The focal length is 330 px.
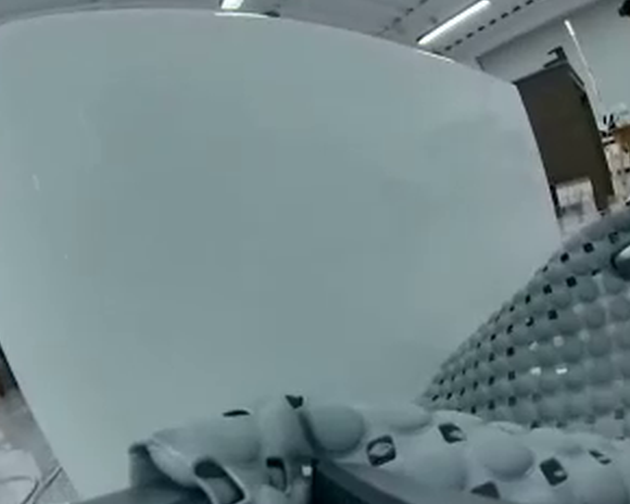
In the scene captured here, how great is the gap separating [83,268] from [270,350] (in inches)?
7.19

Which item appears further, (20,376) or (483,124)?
(483,124)

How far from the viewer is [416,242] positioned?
0.47 meters

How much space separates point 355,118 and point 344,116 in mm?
19

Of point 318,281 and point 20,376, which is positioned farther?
point 318,281

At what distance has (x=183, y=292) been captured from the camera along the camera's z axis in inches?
10.42

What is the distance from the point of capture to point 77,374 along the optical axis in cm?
20.3

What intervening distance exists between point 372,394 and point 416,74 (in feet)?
1.76

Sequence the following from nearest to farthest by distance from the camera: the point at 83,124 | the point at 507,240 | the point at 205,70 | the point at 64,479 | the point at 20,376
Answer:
the point at 20,376 < the point at 83,124 < the point at 205,70 < the point at 64,479 < the point at 507,240

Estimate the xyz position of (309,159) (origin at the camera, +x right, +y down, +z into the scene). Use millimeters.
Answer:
(-5, -106, 376)

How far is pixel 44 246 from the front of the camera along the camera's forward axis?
8.16 inches

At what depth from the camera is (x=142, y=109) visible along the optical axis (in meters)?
0.27

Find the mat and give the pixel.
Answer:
[602,339]

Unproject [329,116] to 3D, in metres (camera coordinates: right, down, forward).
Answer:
(0.019, -0.171, 0.408)

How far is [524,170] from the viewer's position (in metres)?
0.83

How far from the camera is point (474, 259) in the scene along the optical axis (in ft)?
1.90

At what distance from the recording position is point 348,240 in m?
0.39

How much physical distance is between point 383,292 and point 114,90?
0.37 metres
